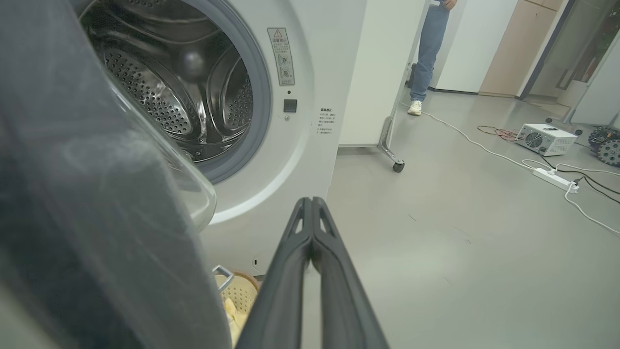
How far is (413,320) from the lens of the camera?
62.7 centimetres

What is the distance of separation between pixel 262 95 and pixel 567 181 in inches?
78.25

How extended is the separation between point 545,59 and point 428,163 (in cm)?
443.0

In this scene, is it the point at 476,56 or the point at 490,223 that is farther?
the point at 476,56

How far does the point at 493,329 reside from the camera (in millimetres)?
627

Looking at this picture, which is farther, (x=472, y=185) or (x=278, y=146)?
(x=472, y=185)

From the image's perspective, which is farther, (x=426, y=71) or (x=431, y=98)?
(x=431, y=98)

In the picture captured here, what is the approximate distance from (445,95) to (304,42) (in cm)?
380.5

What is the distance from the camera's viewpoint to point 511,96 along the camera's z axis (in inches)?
158.27

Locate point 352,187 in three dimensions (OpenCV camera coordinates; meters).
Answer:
(0.201, 0.014, 1.119)

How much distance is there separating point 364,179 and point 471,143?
47.86 inches

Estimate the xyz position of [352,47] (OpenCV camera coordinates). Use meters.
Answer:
(0.066, -0.212, 0.362)

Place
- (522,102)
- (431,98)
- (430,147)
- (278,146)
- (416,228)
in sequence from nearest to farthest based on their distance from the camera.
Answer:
(278,146), (416,228), (430,147), (431,98), (522,102)

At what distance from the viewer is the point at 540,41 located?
3.539 metres

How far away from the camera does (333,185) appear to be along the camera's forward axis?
1.109 metres

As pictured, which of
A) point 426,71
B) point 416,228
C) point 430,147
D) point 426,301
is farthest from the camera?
point 426,71

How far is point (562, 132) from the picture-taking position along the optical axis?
1879mm

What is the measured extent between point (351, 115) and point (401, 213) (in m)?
0.549

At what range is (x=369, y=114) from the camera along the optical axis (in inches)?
49.08

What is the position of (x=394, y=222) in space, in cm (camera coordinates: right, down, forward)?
(33.9, 15.1, 94.9)

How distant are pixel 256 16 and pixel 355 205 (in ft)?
2.635

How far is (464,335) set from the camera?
60.7 centimetres

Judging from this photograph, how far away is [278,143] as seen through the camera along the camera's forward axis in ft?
1.453
